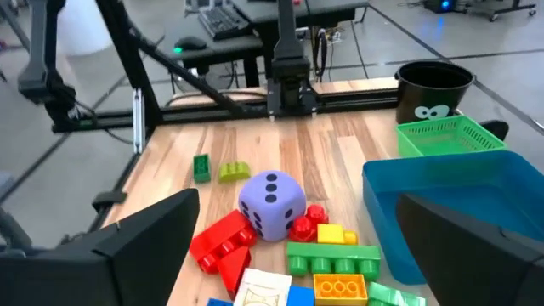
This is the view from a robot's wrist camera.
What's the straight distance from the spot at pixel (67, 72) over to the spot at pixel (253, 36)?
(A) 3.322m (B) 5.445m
(A)
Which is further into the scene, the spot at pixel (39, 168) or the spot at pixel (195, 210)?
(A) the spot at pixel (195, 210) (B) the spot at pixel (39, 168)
(B)
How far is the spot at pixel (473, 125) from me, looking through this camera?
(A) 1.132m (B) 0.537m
(B)
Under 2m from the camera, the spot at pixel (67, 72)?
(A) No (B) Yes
(A)
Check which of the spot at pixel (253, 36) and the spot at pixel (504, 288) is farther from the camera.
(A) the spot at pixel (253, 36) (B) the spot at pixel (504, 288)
(A)
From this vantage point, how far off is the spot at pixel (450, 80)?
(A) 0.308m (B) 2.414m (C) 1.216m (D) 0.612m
(D)
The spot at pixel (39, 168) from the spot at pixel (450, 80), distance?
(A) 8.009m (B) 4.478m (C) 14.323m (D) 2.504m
(D)
